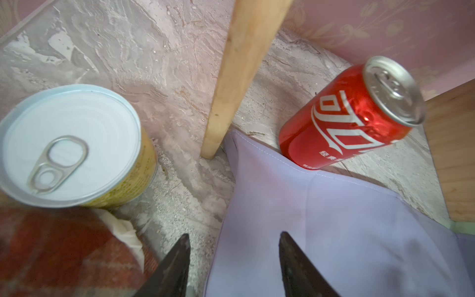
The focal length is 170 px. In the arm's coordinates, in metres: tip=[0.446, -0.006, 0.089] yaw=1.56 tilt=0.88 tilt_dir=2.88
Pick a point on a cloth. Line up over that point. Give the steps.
Cloth: at (378, 250)
Going straight down, the gripper lands at: (213, 229)
Gap right in the image: about 0.204 m
Gap up in the image: about -0.025 m
Image right, in the arm's axes = (cos(yaw), sin(yaw)) = (cos(1.56), sin(1.56)) = (0.011, 1.000)
Image up, in the arm's axes = (-sin(yaw), cos(yaw)) = (-1.000, 0.011)
Move = gap right * image right + gap up * image up = 0.204 * (0.011, 1.000) + (-0.025) * (-1.000, 0.011) = (0.027, 0.204) m
Target = tip + move = (0.446, -0.006) + (0.027, 0.204) = (0.473, 0.198) m
Length of the move = sqrt(0.027^2 + 0.204^2) = 0.206 m
Lined up before the move (within 0.02 m)? 0.206 >= 0.02, so no
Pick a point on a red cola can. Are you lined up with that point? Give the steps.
Red cola can: at (368, 108)
Going straight down, the gripper lands at: (213, 229)
Gap right in the image: about 0.083 m
Gap up in the image: about 0.075 m
Image right, in the arm's axes = (cos(yaw), sin(yaw)) = (cos(1.56), sin(1.56)) = (0.011, 1.000)
Image up, in the arm's axes = (-sin(yaw), cos(yaw)) = (-1.000, 0.011)
Move = gap right * image right + gap up * image up = 0.083 * (0.011, 1.000) + 0.075 * (-1.000, 0.011) = (-0.074, 0.084) m
Target = tip + move = (0.446, -0.006) + (-0.074, 0.084) = (0.372, 0.078) m
Length of the move = sqrt((-0.074)^2 + 0.084^2) = 0.112 m
Lined up (within 0.02 m)? 0.112 >= 0.02, so no
